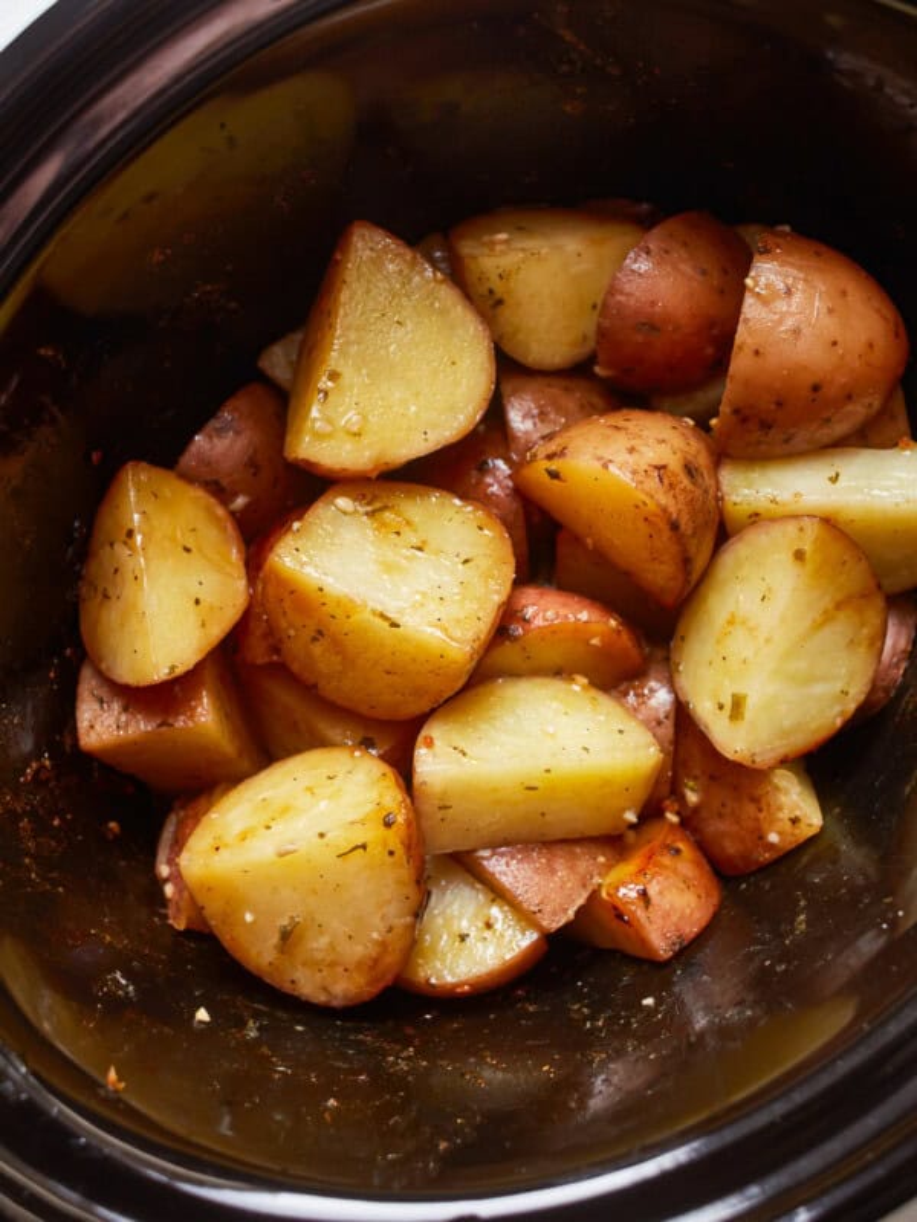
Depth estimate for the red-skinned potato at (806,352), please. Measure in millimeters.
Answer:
412
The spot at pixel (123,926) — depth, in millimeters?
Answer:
419
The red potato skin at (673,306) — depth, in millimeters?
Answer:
425
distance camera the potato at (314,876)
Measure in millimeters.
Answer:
398
